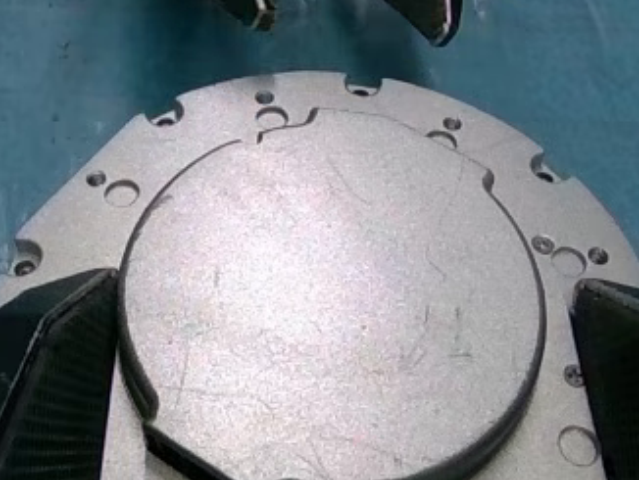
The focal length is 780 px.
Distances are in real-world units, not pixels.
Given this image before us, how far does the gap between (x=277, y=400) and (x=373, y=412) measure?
0.011 meters

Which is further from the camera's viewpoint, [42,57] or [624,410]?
[42,57]

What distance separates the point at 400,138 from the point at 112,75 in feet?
0.301

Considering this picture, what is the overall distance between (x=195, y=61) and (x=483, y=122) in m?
0.084

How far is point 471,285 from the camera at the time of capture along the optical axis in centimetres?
10.2

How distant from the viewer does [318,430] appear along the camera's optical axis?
0.089 meters

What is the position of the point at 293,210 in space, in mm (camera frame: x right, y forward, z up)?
(-4, 106, 4)

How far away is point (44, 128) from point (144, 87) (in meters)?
0.025

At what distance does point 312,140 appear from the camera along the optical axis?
0.376ft

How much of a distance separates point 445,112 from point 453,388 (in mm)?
54

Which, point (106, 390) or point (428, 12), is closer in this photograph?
point (106, 390)

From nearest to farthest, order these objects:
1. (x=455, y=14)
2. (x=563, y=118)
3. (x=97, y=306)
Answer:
(x=97, y=306), (x=455, y=14), (x=563, y=118)

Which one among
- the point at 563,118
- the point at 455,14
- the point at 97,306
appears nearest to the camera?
the point at 97,306

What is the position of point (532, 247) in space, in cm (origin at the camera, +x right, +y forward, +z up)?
(3.0, 11.5, -0.1)

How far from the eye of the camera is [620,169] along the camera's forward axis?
0.186 m

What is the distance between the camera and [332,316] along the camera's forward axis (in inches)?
3.84

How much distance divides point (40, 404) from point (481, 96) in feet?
0.480

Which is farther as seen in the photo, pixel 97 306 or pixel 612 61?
pixel 612 61

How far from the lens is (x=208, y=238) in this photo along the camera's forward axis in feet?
0.336

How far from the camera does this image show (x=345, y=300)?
0.324ft

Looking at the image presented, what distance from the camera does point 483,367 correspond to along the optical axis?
96mm

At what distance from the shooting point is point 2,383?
6.8 cm

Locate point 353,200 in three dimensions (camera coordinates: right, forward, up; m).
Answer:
(0.005, 0.108, 0.005)
